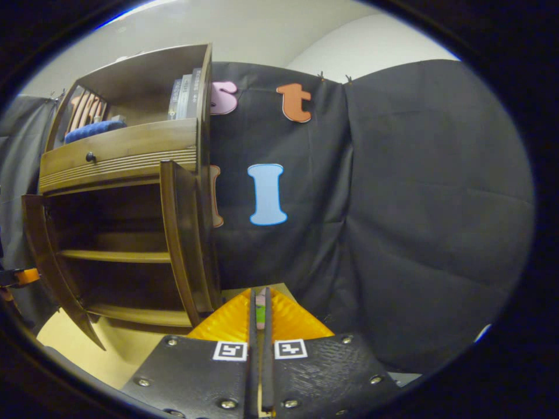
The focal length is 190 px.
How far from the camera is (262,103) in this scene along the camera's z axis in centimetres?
74.8

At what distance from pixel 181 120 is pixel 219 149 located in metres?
0.396

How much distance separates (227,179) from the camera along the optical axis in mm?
740

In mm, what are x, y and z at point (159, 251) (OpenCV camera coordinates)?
(-338, 137, 437)

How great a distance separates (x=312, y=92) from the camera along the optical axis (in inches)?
32.36

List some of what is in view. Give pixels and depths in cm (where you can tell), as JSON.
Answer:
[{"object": "shoe cabinet", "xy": [128, 157], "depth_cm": 29.2}, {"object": "pale bench", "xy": [76, 343]}, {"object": "blue cloth", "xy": [94, 130]}, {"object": "drawer knob", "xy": [89, 156]}, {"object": "shelf", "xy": [114, 256], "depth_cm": 36.3}]

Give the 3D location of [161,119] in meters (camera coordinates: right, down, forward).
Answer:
(-0.486, -0.448, 0.583)

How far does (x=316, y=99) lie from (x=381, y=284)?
110.2 centimetres

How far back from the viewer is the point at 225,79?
2.230ft

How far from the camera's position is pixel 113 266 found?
2.026ft

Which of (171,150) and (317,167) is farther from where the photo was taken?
(317,167)

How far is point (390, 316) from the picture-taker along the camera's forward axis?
2.048ft

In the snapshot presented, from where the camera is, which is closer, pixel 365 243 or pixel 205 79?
pixel 205 79

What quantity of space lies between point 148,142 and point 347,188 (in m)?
0.893

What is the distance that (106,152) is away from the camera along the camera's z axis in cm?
26.8

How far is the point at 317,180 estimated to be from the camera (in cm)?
87.2

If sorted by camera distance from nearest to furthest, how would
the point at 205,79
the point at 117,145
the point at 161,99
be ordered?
the point at 117,145, the point at 205,79, the point at 161,99

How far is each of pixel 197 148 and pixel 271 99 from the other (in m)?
0.615
